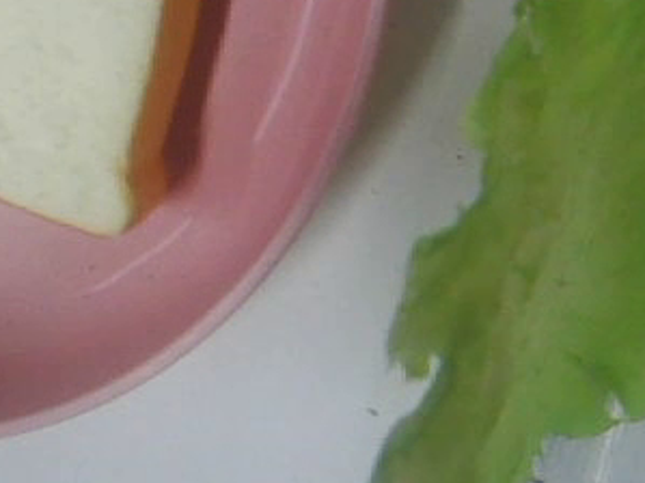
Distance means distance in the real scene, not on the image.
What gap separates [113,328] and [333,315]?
0.045 meters

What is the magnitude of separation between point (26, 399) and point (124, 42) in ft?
0.243

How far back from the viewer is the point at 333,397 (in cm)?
23.2

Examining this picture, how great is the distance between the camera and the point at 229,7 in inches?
8.14

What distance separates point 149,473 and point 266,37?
4.00 inches

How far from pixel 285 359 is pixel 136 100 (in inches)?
2.70

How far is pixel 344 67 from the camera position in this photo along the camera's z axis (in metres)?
0.191

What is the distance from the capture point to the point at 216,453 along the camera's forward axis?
24.1 cm

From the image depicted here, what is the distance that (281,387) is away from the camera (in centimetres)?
23.4

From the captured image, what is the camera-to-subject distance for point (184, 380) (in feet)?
0.783

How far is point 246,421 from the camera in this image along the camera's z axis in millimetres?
238

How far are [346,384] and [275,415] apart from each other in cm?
1.7

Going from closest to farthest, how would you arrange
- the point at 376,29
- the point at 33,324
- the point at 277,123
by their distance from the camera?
the point at 376,29
the point at 277,123
the point at 33,324

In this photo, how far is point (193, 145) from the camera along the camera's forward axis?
0.213 metres

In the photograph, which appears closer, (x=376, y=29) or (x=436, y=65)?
(x=376, y=29)

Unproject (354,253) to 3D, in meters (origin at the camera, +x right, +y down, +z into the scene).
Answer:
(0.007, 0.002, 0.222)

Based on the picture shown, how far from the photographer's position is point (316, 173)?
7.45 inches

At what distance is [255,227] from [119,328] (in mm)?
36

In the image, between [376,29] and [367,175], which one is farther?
[367,175]

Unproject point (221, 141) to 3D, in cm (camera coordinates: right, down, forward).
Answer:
(-2.0, -2.0, 21.4)

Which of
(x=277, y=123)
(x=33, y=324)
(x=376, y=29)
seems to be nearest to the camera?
(x=376, y=29)

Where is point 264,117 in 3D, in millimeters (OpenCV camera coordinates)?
(-11, -24, 209)
